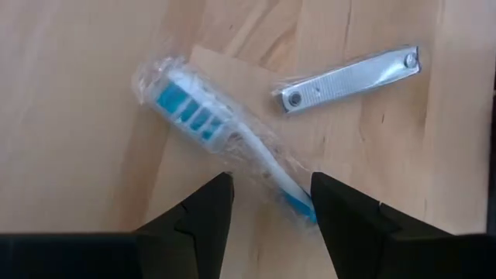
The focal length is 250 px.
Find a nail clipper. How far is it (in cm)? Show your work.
Location: (349, 76)
Edge pixels: (344, 66), (353, 94)
Size in pixels = sqrt((353 - 344)^2 + (94 - 66)^2) = 29 px
Physical size: about 1.4 cm
Distance = focal length * physical size / size in pixels = 250 * 1.4 / 29 = 12.1 cm
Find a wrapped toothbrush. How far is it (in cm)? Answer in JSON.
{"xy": [225, 130], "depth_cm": 10.1}
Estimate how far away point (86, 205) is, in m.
0.090
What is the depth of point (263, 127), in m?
0.113
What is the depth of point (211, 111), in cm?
10.0
